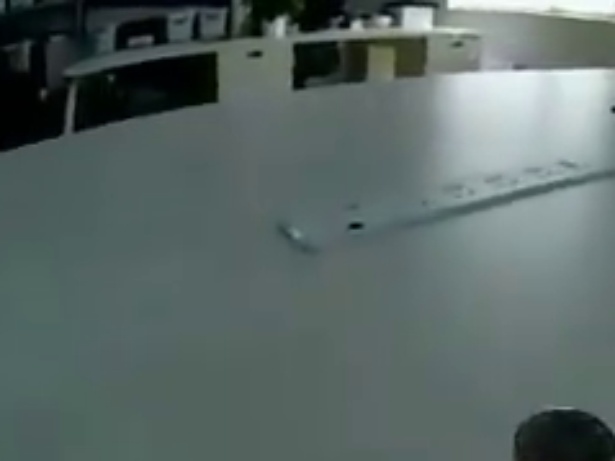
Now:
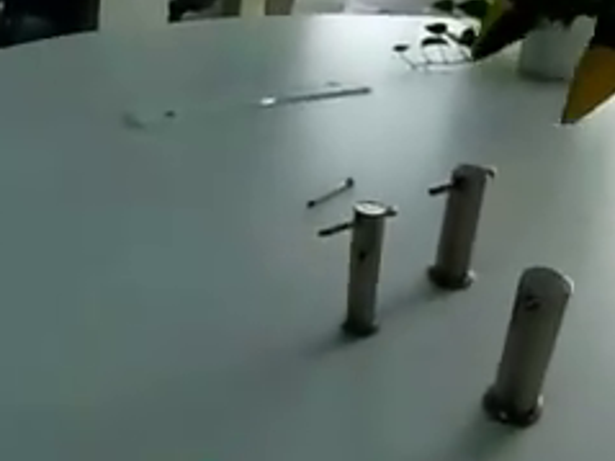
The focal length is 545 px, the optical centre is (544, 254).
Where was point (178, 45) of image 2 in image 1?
[329, 115]
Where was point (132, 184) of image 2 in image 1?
[332, 382]
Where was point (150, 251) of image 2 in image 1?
out of view
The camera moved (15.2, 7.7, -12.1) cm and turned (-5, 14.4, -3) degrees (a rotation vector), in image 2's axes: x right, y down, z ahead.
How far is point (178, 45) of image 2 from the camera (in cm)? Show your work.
Match in image 1: (329, 115)
Lens distortion: too large to triangulate
Estimated depth ≈ 65.3 cm
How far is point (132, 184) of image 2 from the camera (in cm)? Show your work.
Match in image 1: (332, 382)
Lens distortion: too large to triangulate
Estimated depth ≈ 29.5 cm
